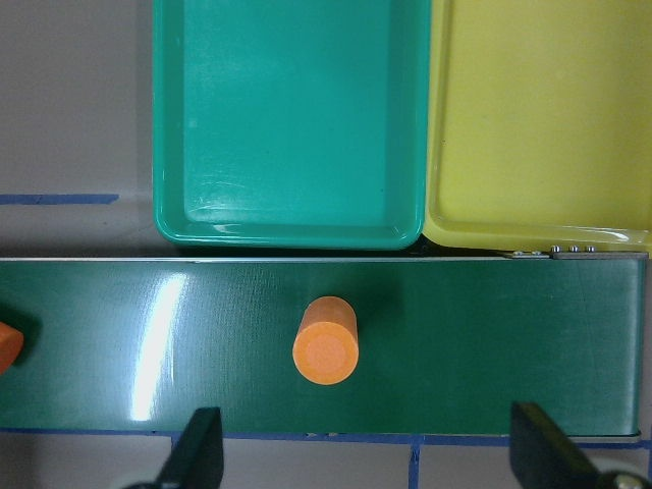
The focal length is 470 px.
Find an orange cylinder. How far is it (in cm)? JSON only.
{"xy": [324, 351], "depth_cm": 30.8}
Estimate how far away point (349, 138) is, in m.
0.450
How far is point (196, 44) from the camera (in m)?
0.449
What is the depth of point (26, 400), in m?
0.412
